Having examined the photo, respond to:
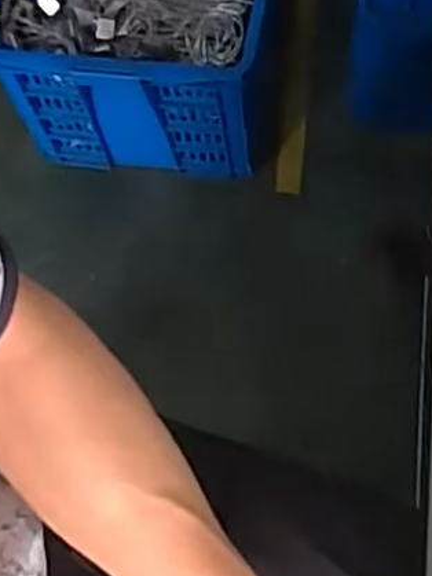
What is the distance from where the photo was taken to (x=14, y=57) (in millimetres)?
1316

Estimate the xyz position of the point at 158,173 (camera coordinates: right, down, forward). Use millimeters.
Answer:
(-109, -221, 1613)

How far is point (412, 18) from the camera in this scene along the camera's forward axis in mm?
1210

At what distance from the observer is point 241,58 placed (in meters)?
1.354

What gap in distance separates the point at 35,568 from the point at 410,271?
984 millimetres

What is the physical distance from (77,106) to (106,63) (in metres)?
0.156

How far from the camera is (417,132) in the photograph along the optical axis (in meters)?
1.319

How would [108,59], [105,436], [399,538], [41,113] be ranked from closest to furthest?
[105,436] → [399,538] → [108,59] → [41,113]

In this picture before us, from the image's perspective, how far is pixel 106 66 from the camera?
1294 mm

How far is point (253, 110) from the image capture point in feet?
5.488

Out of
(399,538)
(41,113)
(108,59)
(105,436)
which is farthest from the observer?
(41,113)

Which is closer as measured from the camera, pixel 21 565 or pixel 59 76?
pixel 21 565

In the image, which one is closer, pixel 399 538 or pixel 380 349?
pixel 399 538

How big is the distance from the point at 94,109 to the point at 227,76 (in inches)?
11.29

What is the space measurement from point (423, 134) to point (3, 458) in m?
1.018

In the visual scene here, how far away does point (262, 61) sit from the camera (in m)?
1.638

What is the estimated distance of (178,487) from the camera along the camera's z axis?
0.450 meters

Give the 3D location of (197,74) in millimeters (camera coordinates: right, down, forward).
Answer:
(-28, -326, 1266)

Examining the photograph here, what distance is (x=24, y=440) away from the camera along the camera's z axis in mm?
455

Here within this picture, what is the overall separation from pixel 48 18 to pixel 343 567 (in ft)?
3.385

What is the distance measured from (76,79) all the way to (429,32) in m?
0.557

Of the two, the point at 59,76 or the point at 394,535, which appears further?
the point at 59,76

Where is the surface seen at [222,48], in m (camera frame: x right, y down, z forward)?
(0.010, -0.400, 1.377)
